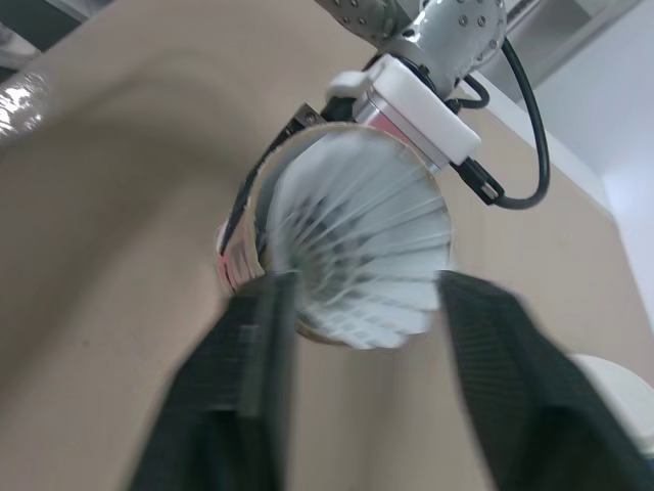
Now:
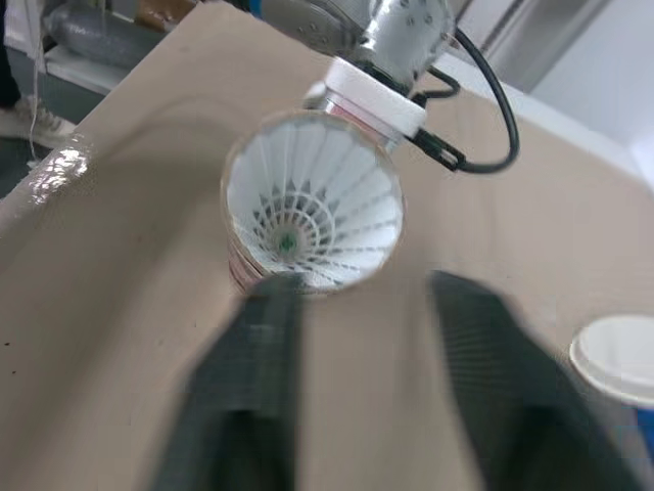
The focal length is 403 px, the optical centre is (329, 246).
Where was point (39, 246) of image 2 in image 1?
out of view
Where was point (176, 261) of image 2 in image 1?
[139, 247]
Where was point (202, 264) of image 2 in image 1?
[169, 255]
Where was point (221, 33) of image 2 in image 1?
out of view
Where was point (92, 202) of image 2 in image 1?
[44, 161]
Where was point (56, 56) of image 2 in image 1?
out of view
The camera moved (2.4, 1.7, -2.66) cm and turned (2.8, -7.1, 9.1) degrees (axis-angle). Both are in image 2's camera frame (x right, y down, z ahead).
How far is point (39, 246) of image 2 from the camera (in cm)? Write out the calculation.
Same point in image 1: out of view, so can't triangulate
Depth by eye: about 22.9 cm
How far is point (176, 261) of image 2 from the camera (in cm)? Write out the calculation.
Same point in image 1: (139, 247)
Lens distortion: small
Corrected for the turn = (139, 247) rotated by (-2.8, 7.1, -9.1) degrees = (200, 291)
Parallax in y = 291 - 261 = 30 px
Pixels from centre = 291 - 246 = 45 px
Depth = (focal length * move down - pixels from centre * move ahead) / parallax = (403 * 1.7 - 45 * (-2.66)) / 30 = (685.1 - (-119.7)) / 30 = 804.8 / 30 = 26.8 cm
